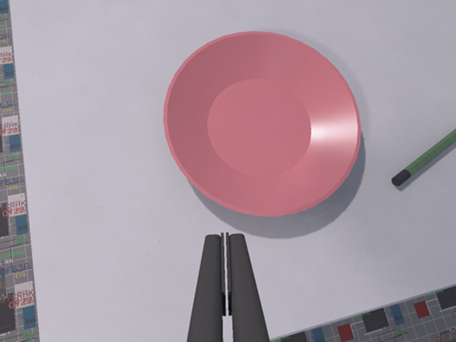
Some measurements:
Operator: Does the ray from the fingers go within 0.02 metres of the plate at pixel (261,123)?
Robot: No
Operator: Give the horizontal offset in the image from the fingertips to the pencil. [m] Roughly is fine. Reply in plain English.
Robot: 0.18 metres to the right or so.
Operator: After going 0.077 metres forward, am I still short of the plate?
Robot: Yes
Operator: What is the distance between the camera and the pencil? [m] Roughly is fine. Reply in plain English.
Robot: I'd say 0.29 metres.
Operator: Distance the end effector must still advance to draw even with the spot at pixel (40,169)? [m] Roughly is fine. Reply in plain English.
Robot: 0.12 metres more.
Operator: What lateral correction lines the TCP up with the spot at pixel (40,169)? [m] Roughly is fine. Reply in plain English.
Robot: Estimate: 0.15 metres to the left.
